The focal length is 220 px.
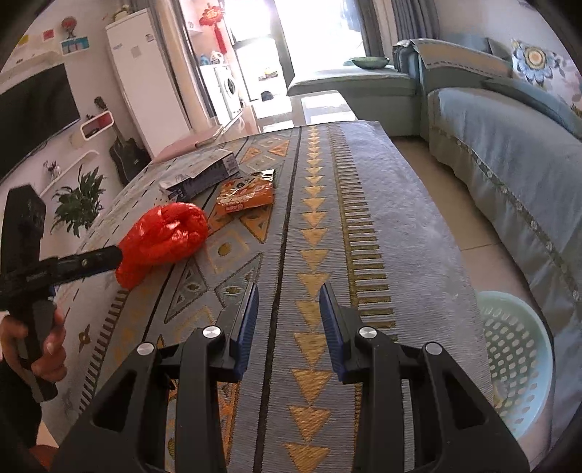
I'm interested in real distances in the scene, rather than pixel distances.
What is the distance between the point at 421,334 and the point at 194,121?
2.507 metres

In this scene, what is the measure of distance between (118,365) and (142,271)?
4.65 inches

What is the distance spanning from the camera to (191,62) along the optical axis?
169.0cm

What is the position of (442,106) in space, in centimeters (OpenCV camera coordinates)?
(68.0, -58.2, 70.7)

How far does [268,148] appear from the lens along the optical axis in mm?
418

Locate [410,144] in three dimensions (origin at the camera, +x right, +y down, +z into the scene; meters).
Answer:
(0.710, -0.548, 1.115)

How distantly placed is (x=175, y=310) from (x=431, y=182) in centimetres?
103.2

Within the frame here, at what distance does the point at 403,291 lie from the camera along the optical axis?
153 millimetres

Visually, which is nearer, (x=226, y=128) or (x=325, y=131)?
(x=325, y=131)

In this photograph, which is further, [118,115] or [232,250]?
[118,115]

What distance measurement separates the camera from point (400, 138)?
118.6 cm

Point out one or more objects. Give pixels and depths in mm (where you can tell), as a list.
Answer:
- TV (33, 109)
- glass table (320, 106)
- guitar (127, 153): 1570 mm
- pale green basket (517, 357)
- potted plant (78, 204)

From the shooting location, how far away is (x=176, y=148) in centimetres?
61.8

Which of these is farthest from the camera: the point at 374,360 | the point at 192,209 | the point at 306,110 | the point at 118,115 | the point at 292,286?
the point at 118,115

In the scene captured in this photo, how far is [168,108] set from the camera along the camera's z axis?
163.5 centimetres

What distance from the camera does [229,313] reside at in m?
0.089

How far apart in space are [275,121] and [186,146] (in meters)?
0.276

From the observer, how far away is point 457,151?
0.709 m
